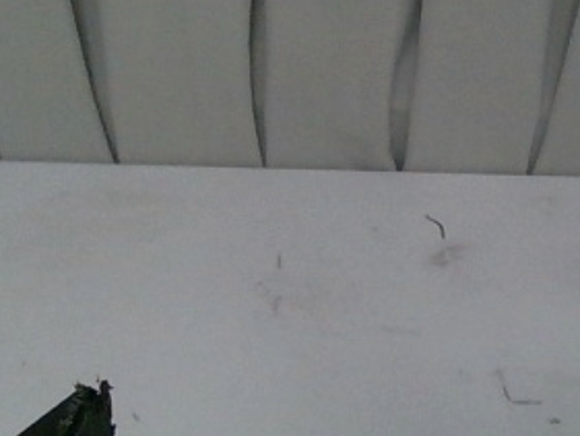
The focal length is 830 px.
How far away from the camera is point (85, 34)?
0.637m

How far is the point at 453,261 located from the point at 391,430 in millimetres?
176

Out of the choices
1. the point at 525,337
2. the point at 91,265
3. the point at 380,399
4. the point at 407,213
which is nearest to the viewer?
the point at 380,399

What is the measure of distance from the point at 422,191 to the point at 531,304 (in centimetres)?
16.3

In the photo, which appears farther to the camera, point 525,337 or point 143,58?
point 143,58

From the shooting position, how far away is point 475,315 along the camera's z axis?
52.7cm

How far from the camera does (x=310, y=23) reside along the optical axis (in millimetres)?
607

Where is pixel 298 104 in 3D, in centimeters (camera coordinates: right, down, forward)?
(0.7, -9.0, 65.4)

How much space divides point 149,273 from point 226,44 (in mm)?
182

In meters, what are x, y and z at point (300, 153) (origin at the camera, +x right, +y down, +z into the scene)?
(0.009, -0.053, 0.688)

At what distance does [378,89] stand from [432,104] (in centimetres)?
4.4

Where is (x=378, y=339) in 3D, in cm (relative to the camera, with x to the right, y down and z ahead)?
(5.5, 7.5, 50.8)

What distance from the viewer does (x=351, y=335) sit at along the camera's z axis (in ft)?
1.674

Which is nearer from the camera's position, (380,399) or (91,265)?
(380,399)

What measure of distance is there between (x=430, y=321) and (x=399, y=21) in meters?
0.226

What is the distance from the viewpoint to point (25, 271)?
575 mm

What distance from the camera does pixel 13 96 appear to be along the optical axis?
660mm

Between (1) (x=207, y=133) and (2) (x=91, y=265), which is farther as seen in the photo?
(1) (x=207, y=133)

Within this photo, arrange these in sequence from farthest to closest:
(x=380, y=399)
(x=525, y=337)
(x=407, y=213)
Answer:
(x=407, y=213), (x=525, y=337), (x=380, y=399)

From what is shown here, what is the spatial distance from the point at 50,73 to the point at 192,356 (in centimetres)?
27.2

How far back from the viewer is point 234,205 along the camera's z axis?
0.648 metres

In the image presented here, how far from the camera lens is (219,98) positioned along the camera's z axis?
2.145 feet

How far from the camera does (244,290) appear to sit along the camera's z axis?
0.553m
